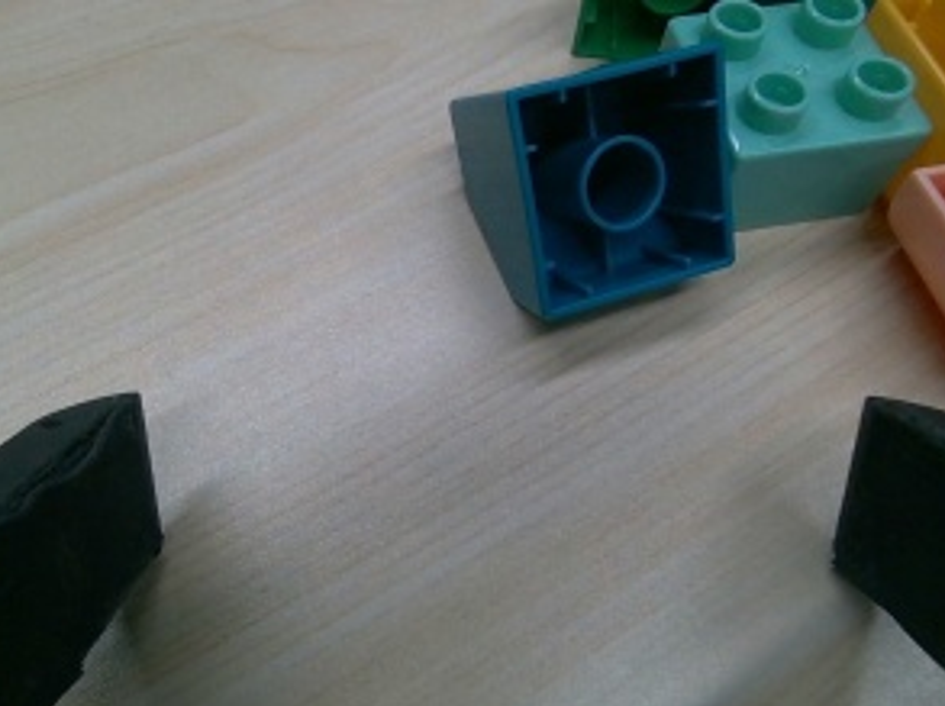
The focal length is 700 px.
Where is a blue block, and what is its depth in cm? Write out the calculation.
Pixel: (595, 156)
Opposite edges: (474, 217), (725, 160)
Apparent size = √((725 − 474)² + (217 − 160)²) = 257 px
Physical size ≈ 3.9 cm
Depth = focal length × physical size ÷ apparent size = 700 × 3.9 ÷ 257 = 10.6 cm
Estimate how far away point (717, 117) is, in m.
0.10
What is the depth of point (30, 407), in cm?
10.5
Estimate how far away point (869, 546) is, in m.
0.08
